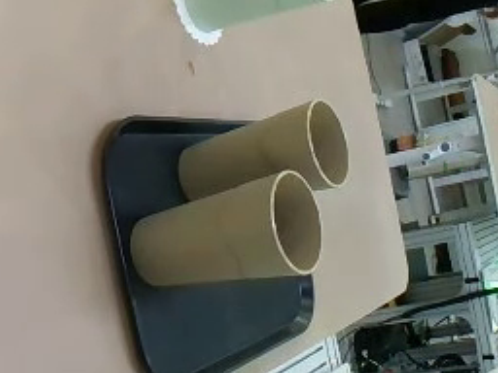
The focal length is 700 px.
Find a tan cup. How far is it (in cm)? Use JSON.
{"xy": [253, 230], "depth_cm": 54.8}
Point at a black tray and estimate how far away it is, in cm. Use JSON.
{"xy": [197, 331], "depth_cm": 68.1}
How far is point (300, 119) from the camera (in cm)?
63.1
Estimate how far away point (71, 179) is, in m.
0.561
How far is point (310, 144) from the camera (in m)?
0.623
